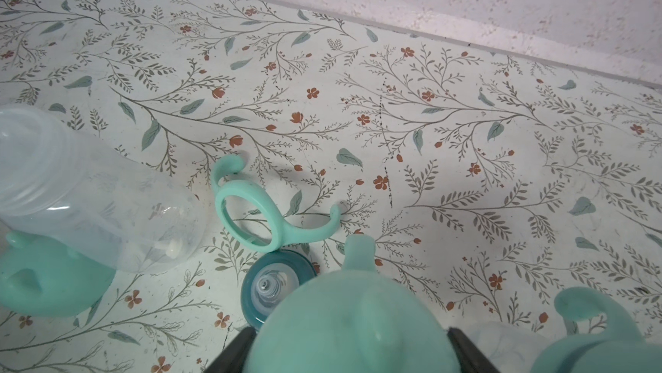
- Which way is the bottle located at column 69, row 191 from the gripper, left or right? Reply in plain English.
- Measured against the claw, the bottle located at column 69, row 191 lies left.
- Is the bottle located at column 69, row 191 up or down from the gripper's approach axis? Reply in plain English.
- For pointing at the bottle located at column 69, row 191, the required vertical shift in the gripper frame is up.
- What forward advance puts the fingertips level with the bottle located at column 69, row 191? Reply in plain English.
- The forward distance from the fingertips along the approach axis to the bottle located at column 69, row 191 is 0.060 m.
